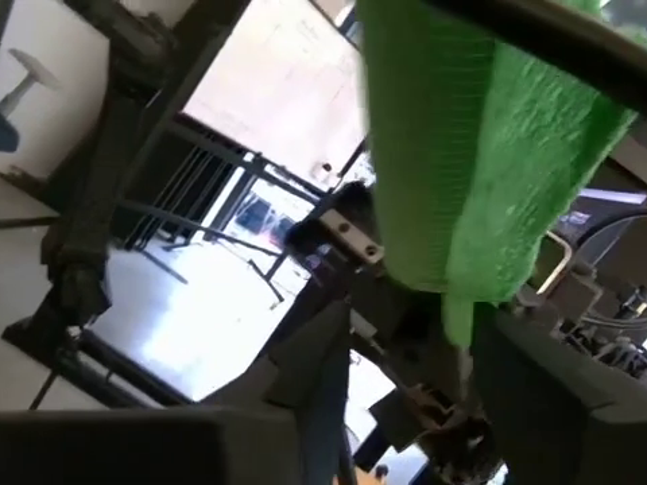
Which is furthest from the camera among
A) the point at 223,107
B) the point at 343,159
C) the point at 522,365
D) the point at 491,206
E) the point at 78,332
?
the point at 343,159

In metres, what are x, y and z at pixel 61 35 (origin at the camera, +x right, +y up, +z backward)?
(-1.213, 0.966, -2.168)

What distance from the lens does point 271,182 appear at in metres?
2.98

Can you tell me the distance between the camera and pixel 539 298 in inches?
6.98

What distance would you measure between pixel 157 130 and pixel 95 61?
0.52 metres

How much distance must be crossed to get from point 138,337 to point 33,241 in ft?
2.36

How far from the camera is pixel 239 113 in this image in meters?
2.51

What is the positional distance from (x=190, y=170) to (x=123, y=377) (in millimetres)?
2230

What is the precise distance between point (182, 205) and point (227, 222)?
1.171 feet

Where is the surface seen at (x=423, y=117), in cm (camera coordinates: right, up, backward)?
(2.0, 2.5, -8.5)

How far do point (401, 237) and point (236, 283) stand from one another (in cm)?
315.3

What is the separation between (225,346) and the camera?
2.36 meters

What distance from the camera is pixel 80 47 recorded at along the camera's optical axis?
228.3 cm

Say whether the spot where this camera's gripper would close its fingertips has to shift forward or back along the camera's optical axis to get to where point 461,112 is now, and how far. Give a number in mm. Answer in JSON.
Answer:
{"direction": "back", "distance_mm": 27}

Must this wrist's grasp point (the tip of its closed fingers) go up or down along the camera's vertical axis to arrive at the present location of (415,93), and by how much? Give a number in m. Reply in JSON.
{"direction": "up", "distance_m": 0.047}

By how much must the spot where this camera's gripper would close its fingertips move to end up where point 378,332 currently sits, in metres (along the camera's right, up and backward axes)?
(0.002, -0.021, -0.085)

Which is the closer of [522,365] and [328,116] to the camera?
[522,365]

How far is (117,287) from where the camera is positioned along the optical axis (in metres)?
2.27

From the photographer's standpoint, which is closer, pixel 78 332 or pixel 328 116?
pixel 78 332

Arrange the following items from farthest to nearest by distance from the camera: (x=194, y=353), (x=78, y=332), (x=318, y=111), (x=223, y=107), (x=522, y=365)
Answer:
(x=318, y=111) → (x=223, y=107) → (x=194, y=353) → (x=78, y=332) → (x=522, y=365)

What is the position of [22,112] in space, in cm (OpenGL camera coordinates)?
(-146.5, 63.8, -230.0)

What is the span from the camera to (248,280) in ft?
10.69

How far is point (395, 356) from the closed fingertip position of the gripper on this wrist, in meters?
0.09

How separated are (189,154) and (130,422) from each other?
2690 mm

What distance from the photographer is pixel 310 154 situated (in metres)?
2.95

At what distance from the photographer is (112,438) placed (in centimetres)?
3.7
